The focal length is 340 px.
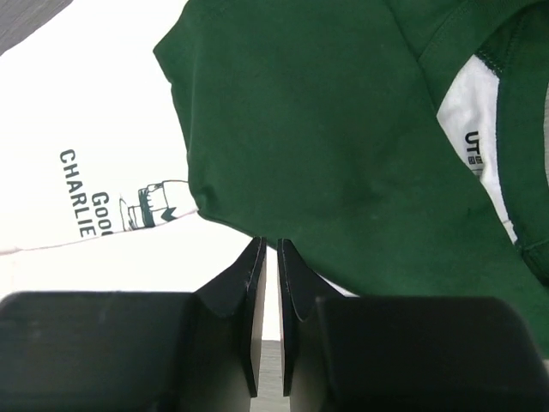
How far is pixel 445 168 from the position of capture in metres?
0.210

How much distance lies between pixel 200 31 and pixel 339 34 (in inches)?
4.64

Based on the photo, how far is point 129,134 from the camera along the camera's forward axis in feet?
1.106

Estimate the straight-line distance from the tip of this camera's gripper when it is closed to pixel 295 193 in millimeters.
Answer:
117

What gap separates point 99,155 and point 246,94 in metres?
0.197

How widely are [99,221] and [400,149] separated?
13.03 inches

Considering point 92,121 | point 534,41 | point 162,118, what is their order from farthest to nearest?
point 92,121 → point 162,118 → point 534,41

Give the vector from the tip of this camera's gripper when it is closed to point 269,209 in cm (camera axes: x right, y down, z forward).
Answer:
(-0.2, -1.4, 12.5)

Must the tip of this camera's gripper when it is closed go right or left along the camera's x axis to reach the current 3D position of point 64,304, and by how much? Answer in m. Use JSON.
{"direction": "left", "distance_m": 0.019}

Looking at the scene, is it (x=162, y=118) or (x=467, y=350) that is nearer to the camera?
(x=467, y=350)

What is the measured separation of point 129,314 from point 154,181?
31.8 cm

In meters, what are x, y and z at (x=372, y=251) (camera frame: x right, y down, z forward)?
(0.069, 0.032, 0.239)

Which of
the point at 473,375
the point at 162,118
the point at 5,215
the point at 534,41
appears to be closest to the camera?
the point at 473,375

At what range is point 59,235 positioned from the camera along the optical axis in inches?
16.63

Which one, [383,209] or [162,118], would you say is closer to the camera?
[383,209]

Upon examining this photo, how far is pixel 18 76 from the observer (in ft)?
1.335

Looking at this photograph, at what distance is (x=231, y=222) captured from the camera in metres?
0.293

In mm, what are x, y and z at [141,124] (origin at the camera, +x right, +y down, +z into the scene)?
(-131, -79, 328)

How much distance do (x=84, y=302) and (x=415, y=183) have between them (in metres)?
0.218

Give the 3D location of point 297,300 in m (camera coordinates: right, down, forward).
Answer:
(0.005, 0.022, 0.078)

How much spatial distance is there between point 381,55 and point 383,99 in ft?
0.094

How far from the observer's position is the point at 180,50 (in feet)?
0.947

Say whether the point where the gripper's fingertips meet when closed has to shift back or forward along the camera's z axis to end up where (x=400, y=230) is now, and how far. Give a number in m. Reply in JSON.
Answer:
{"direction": "forward", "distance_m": 0.079}

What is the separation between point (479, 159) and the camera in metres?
0.205

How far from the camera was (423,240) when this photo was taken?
8.75 inches

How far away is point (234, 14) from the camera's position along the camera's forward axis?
10.13 inches
